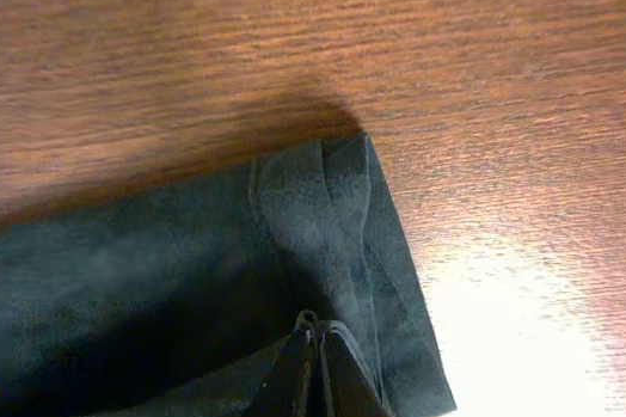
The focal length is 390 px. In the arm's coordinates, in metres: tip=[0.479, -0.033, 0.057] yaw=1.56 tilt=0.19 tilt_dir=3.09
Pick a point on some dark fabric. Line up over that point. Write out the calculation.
Dark fabric: at (122, 300)
Going straight down, the gripper lands at: (313, 267)
Error right in the picture ≈ -0.079 m
Error up in the picture ≈ -0.019 m
Picture right, in the arm's axes = (cos(yaw), sin(yaw)) = (cos(1.56), sin(1.56)) = (0.011, 1.000)
Picture up, in the arm's axes = (-sin(yaw), cos(yaw)) = (-1.000, 0.011)
Move = error right · picture right + error up · picture up = -0.079 · (0.011, 1.000) + (-0.019) · (-1.000, 0.011) = (0.018, -0.079) m
New position = tip + move = (0.479, -0.033) + (0.018, -0.079) = (0.497, -0.112) m
Length of the move = √(0.018² + (-0.079)²) = 0.081 m
Lined up to begin with (within 0.02 m)? 0.081 ≥ 0.02, so no
